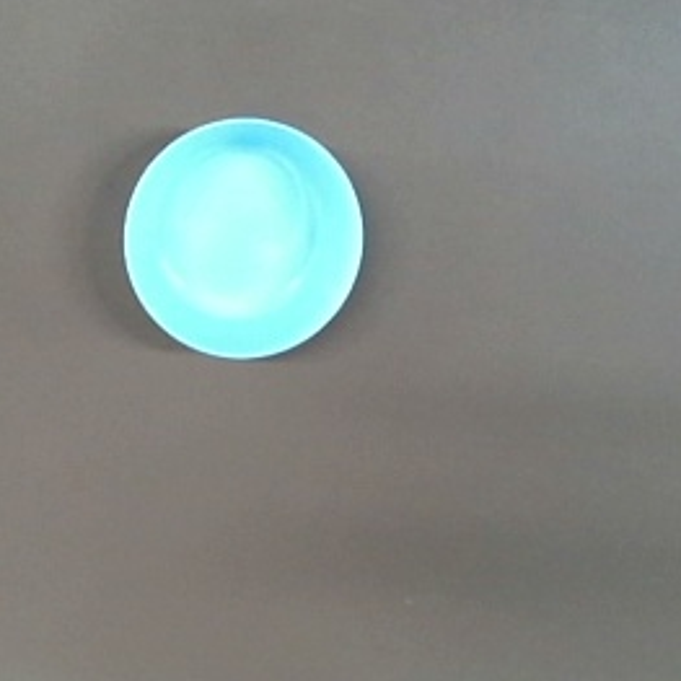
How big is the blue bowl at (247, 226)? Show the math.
True span: about 12.2 cm
Edge pixels: (243, 117), (243, 358)
Apparent span = 358 - 117 = 241 px
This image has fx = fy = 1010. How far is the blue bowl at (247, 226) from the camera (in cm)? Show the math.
Depth = focal length * true span / apparent span = 1010 * 12.2 / 241 = 51.1 cm
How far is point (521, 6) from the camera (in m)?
0.514
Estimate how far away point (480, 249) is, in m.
0.546
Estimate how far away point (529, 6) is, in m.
0.514
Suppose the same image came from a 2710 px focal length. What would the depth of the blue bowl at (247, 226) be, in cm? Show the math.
Depth = focal length * true span / apparent span = 2710 * 12.2 / 241 = 137.2 cm
